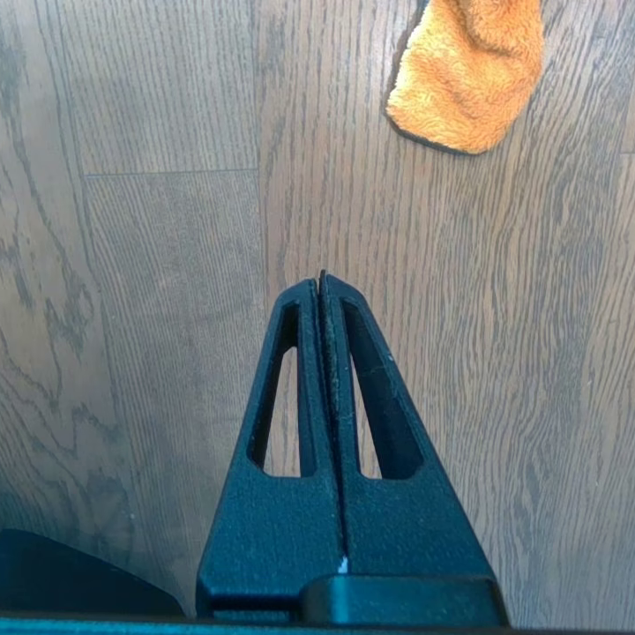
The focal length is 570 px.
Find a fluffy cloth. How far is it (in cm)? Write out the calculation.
Position in the image: (468, 73)
Endpoints: (407, 47), (533, 86)
Size in pixels = sqrt((533 - 407)^2 + (86 - 47)^2) = 132 px
Real size: about 8.2 cm
Distance = focal length * real size / size in pixels = 570 * 8.2 / 132 = 35.4 cm
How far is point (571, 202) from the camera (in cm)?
40.6
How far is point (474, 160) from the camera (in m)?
0.396
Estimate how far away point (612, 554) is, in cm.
52.3
